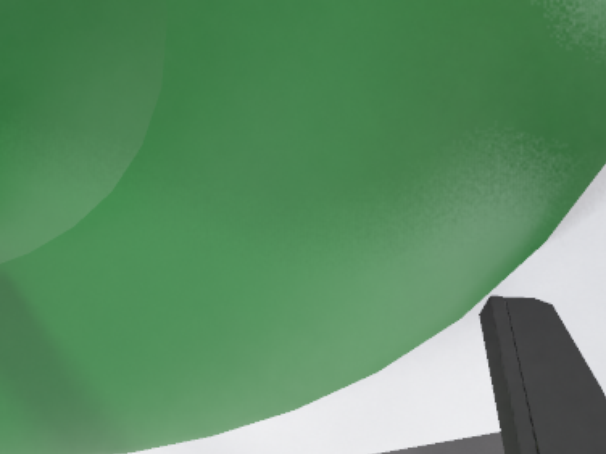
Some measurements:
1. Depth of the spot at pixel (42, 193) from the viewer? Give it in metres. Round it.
around 0.11 m
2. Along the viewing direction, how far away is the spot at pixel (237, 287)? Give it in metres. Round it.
around 0.11 m
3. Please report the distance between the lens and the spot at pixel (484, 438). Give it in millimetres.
around 190 mm
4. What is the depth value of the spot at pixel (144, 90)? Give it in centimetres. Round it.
around 9 cm
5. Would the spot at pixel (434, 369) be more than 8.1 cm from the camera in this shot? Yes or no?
yes
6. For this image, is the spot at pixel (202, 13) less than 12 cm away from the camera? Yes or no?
yes
